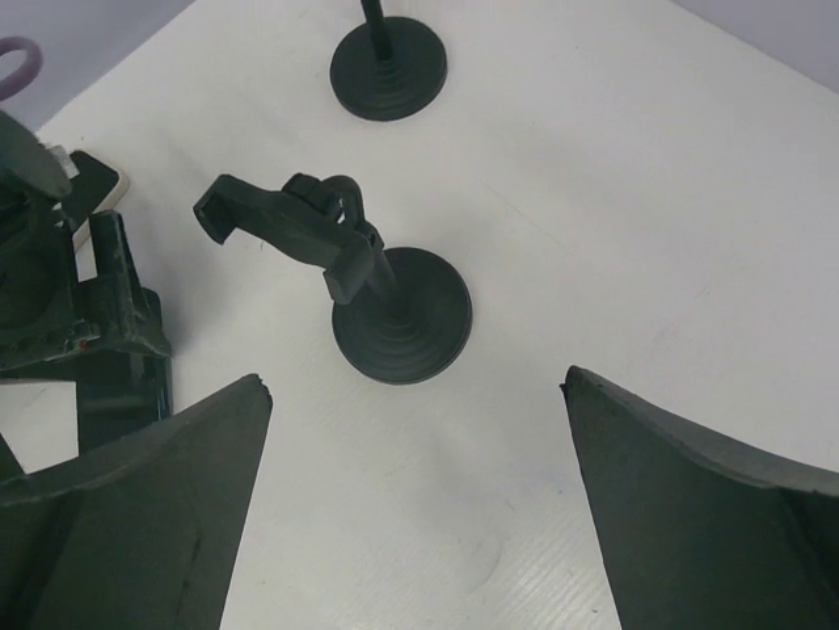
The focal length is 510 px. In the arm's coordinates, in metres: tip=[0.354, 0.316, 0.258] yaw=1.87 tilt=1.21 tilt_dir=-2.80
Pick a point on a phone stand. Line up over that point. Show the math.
Phone stand: at (380, 282)
Spot straight below the gripper: (461, 449)
Gap right in the image ≈ -0.046 m
Gap up in the image ≈ 0.100 m
Image right, in the arm's axes = (cos(yaw), sin(yaw)) = (cos(1.87), sin(1.87)) = (-0.295, 0.956)
Image up, in the arm's axes = (-sin(yaw), cos(yaw)) = (-0.956, -0.295)
Move = gap right · image right + gap up · image up = -0.046 · (-0.295, 0.956) + 0.100 · (-0.956, -0.295) = (-0.082, -0.073) m
Target = tip + move = (0.354, 0.316) + (-0.082, -0.073) = (0.272, 0.243) m
Length of the move = √((-0.082)² + (-0.073)²) = 0.110 m
Lined up already (within 0.02 m)? 0.110 ≥ 0.02, so no
